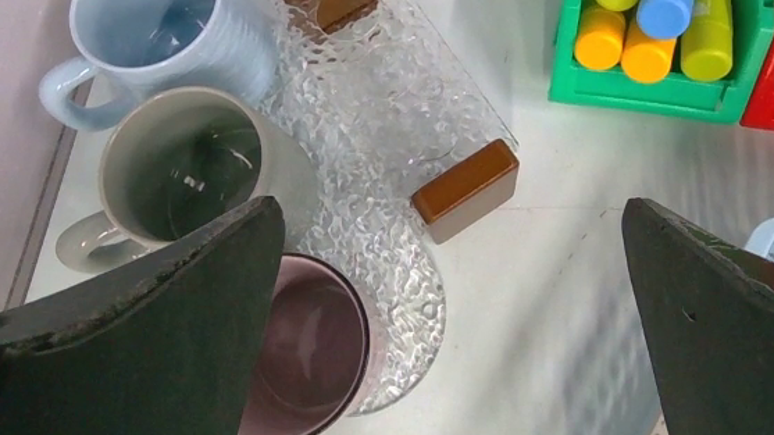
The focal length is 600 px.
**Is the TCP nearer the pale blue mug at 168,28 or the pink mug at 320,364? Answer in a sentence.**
That would be the pink mug.

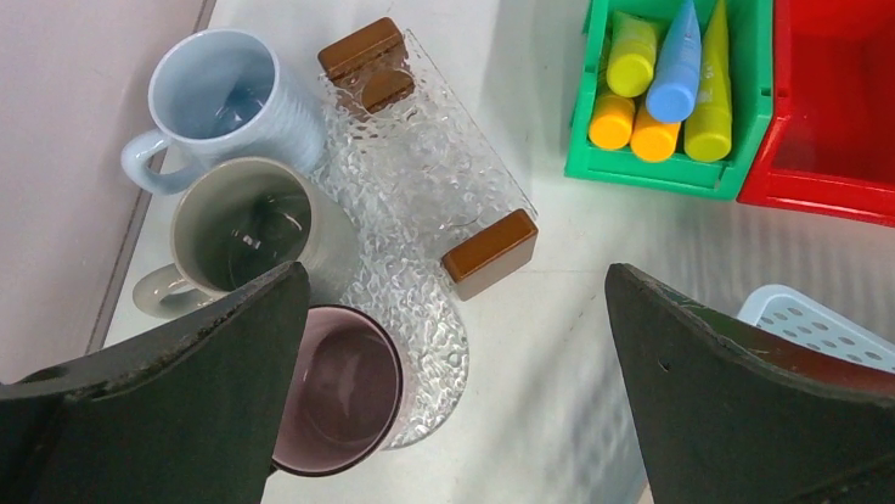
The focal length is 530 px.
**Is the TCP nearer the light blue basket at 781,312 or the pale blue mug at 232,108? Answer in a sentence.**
That would be the light blue basket.

